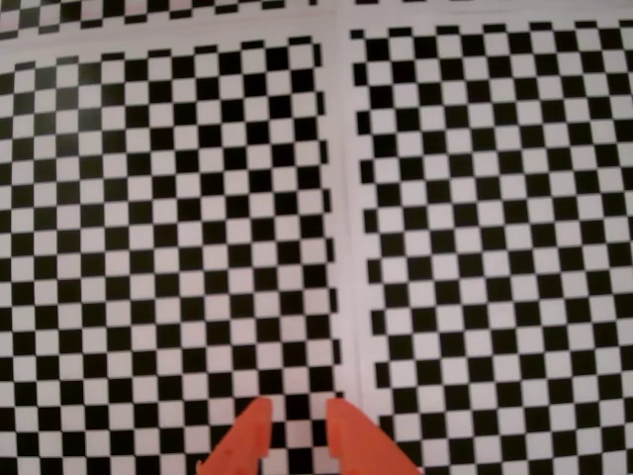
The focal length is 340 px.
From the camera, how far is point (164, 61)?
0.089 meters

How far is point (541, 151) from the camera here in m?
0.089

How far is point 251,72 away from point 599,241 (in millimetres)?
100

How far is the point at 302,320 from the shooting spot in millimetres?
88

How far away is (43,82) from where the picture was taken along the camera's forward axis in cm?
8.9

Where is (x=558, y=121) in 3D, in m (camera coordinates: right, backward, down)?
(0.064, -0.089, -0.032)

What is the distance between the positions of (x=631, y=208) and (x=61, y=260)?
0.148 m

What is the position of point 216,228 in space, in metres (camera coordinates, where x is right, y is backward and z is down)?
(-0.025, -0.088, -0.004)

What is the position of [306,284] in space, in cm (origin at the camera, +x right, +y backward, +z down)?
(-0.2, -8.8, 1.1)

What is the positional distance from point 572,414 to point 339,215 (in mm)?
79

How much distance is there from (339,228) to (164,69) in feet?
0.201

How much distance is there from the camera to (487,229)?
0.089 meters

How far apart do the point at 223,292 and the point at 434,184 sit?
6.1 centimetres

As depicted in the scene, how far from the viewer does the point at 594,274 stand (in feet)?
0.291

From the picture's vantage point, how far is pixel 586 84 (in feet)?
0.294

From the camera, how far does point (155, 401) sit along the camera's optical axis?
88mm

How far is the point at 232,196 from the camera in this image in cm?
8.8
